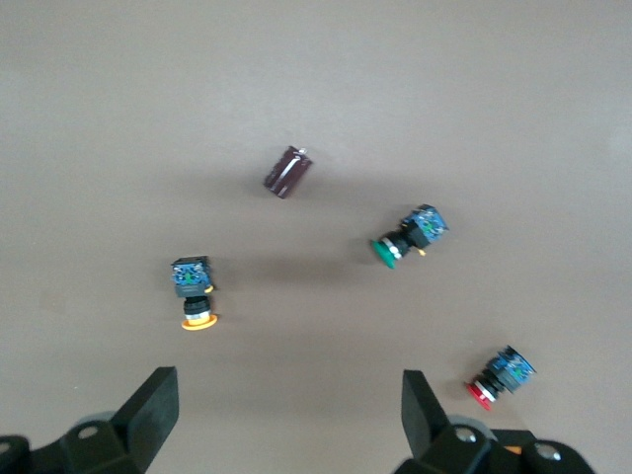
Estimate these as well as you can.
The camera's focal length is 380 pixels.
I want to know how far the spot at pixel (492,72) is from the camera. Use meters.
About 0.405 meters.
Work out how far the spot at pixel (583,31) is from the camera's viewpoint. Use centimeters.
The depth is 39.8 centimeters.
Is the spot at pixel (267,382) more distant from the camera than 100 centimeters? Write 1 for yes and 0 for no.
0
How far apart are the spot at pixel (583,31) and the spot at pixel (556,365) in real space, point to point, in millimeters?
~397 millimeters
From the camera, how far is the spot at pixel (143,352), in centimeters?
46.9 centimeters, roughly.
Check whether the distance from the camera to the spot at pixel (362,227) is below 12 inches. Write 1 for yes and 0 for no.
0
